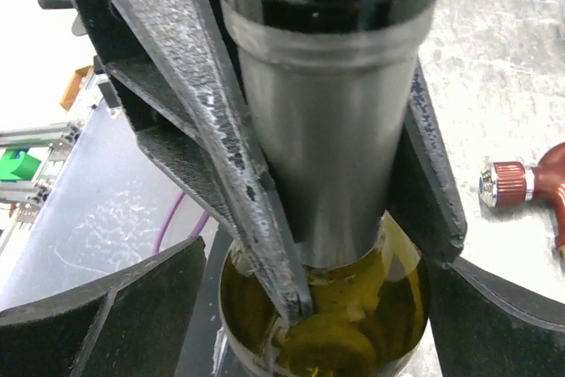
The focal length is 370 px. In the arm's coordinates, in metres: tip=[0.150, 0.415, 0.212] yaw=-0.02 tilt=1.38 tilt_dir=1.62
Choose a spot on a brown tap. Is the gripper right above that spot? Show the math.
Brown tap: at (513, 182)
Going straight down, the gripper lands at: (310, 247)
Error right in the picture ≈ 0.104 m
Error up in the picture ≈ 0.098 m
Picture right, in the arm's axes = (cos(yaw), sin(yaw)) = (cos(-0.02), sin(-0.02)) = (1.000, -0.020)
Picture up, in the arm's axes = (-sin(yaw), cos(yaw)) = (0.020, 1.000)
Move = error right × picture right + error up × picture up = 0.104 × (1.000, -0.020) + 0.098 × (0.020, 1.000) = (0.106, 0.096) m
New position = tip + move = (0.150, 0.415) + (0.106, 0.096) = (0.256, 0.511) m
Distance to move = √(0.106² + 0.096²) = 0.143 m
Lined up (within 0.02 m)? 0.143 ≥ 0.02, so no
